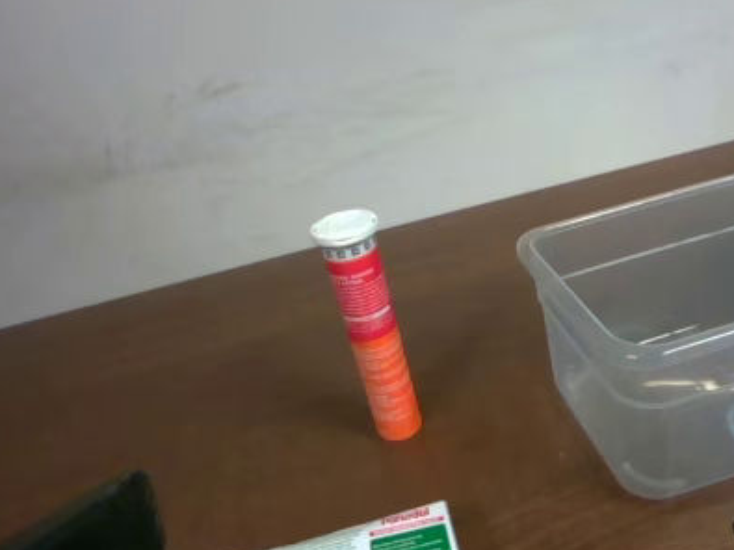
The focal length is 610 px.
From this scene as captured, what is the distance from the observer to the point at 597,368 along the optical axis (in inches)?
9.96

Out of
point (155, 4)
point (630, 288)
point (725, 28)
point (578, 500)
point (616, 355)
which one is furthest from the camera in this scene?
point (725, 28)

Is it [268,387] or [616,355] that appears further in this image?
[268,387]

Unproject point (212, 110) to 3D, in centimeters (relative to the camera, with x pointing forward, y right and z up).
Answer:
(58.8, -14.0, 15.2)

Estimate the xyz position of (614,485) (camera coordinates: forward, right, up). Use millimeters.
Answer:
(287, 124, -106)

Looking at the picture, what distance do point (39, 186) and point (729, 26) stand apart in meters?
0.70

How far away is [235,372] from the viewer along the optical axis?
47.2 cm

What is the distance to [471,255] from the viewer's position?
0.55m

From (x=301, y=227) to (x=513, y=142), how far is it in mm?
239

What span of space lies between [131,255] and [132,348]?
12.8cm

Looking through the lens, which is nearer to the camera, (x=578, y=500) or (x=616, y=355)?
(x=616, y=355)

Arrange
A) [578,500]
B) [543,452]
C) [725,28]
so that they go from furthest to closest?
1. [725,28]
2. [543,452]
3. [578,500]

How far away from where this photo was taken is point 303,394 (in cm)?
42.5

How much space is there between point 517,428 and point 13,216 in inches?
20.30

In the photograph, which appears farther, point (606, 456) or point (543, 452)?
point (543, 452)

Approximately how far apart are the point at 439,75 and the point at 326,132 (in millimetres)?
124

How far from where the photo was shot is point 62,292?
65.1 centimetres

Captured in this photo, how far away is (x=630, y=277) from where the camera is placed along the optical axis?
342 mm

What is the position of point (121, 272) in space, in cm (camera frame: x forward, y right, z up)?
(64.7, -24.2, 0.2)

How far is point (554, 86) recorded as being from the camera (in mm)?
602

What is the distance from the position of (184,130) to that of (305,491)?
38.1cm

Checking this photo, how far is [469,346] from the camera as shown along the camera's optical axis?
0.42 metres

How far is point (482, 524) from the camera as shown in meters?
0.29
